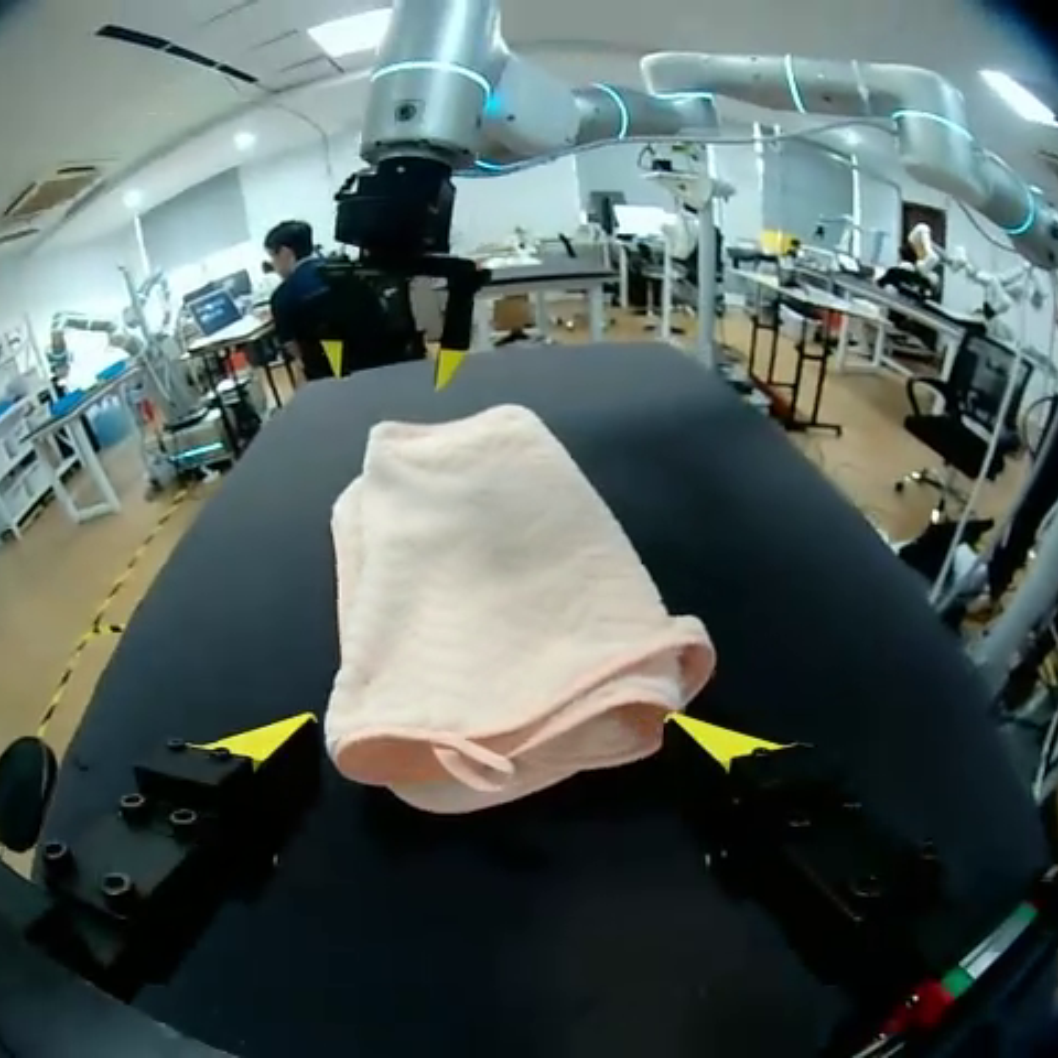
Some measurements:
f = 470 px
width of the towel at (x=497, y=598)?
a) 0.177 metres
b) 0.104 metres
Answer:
a
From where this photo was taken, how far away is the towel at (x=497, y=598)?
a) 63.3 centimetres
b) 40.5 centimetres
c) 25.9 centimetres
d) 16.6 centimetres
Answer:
c
